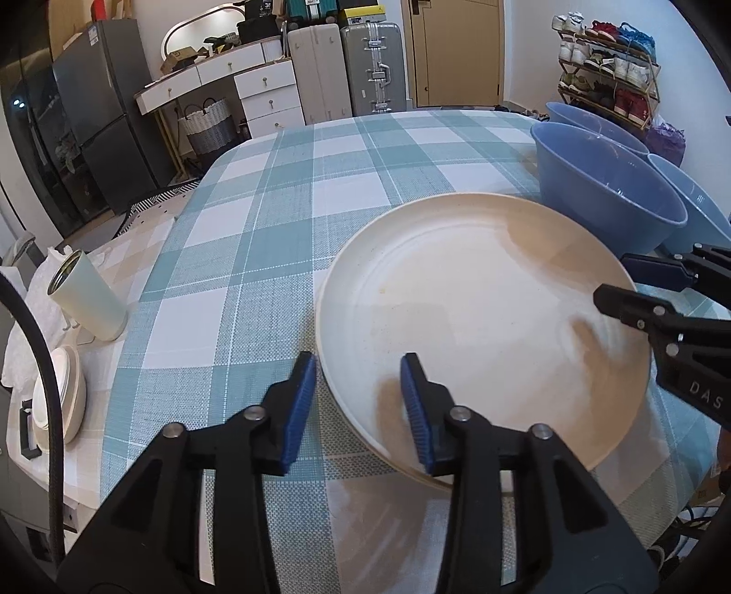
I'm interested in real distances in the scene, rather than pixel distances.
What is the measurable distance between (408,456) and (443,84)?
9.960 feet

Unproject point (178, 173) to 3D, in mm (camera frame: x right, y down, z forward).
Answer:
(-1630, -1023, 2019)

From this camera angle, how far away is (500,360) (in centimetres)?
16.5

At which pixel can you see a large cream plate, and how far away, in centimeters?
(480,320), 18.8 centimeters

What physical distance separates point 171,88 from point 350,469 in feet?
7.605

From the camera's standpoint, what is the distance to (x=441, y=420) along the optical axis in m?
0.077

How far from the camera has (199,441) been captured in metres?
0.066

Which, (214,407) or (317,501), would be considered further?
(214,407)

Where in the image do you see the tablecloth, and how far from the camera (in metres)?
(297, 192), 0.369 metres

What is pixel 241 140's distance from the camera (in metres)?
1.939

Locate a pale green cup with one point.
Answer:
(89, 299)

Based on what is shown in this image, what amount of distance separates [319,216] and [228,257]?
0.383 feet

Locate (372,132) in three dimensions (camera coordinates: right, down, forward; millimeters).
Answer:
(29, -309, 502)

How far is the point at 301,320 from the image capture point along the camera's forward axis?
227 mm

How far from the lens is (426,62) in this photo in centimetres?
196.5

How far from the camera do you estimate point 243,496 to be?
0.152 ft

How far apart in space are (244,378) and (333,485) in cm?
10.5

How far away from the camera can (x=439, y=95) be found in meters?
2.257

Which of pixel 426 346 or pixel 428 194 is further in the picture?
pixel 428 194

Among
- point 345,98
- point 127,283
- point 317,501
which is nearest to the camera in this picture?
point 317,501
